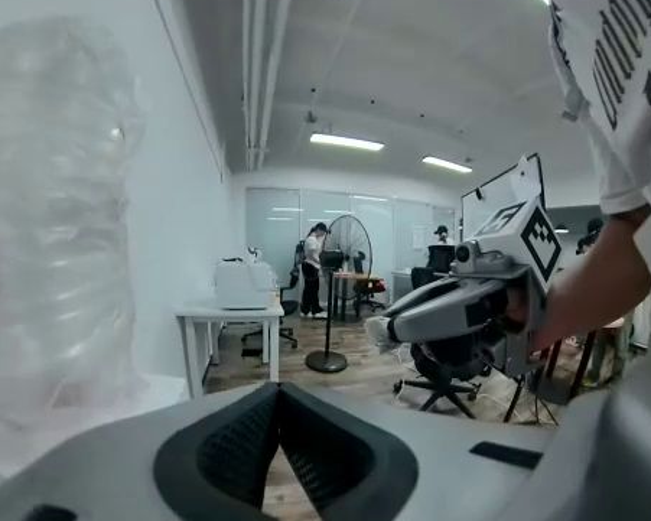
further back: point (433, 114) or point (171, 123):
point (433, 114)
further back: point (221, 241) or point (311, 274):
point (311, 274)
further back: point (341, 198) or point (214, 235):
point (341, 198)
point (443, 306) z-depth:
0.5 ft
